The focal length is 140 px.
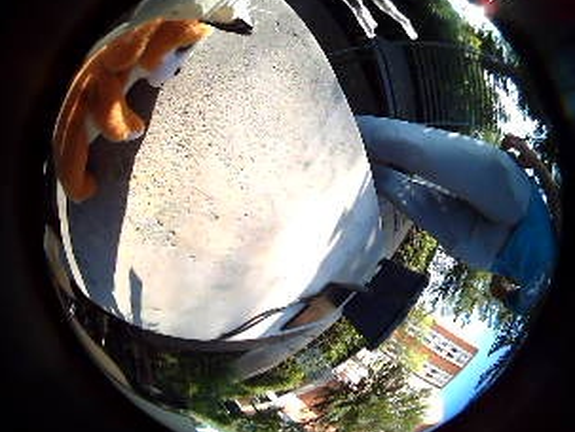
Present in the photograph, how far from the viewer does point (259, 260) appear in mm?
218

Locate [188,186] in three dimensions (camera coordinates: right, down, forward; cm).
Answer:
(-10.0, -2.7, 12.6)

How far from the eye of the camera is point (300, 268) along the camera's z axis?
0.286 meters

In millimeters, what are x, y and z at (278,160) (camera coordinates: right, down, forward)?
(-12, -66, 162)

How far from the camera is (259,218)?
185 millimetres

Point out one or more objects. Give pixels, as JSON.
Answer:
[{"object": "brick building", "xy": [427, 353]}]

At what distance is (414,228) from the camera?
328.9cm

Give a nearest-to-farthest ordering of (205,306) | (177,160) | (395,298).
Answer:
1. (177,160)
2. (205,306)
3. (395,298)

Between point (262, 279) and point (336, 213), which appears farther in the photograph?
point (336, 213)

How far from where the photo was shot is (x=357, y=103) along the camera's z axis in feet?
2.442

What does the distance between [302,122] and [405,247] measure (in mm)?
4891

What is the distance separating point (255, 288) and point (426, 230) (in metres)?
0.602

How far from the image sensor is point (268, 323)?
1.170ft

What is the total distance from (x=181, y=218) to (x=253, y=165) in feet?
0.323

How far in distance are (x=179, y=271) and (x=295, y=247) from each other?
18.2 centimetres

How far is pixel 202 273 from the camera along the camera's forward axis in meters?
0.177

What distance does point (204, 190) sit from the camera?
0.135m

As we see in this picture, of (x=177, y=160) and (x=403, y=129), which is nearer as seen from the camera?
(x=177, y=160)
